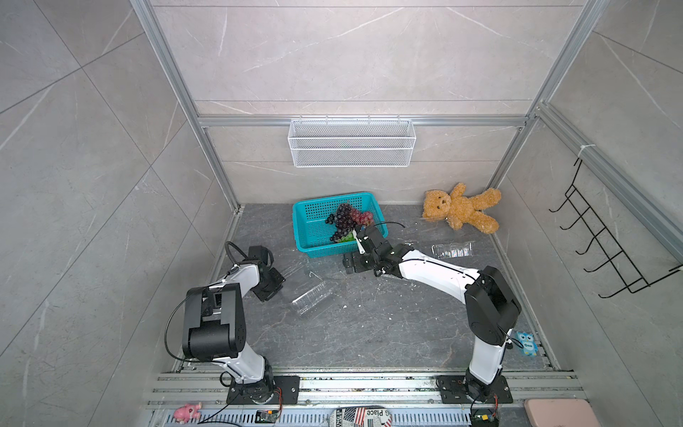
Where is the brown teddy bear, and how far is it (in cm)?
(439, 205), 111.3 cm
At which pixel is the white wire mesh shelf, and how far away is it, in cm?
(393, 146), 90.1 cm
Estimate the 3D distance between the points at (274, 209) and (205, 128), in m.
0.424
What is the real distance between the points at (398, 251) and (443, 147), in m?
0.590
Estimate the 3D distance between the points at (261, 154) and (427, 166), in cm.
69.6
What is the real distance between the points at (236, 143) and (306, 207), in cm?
36.9
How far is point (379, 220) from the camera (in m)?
1.050
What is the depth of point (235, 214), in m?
1.265
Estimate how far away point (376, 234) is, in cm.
70.5
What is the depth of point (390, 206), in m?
1.235
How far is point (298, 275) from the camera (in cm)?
99.5
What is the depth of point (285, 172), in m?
1.128
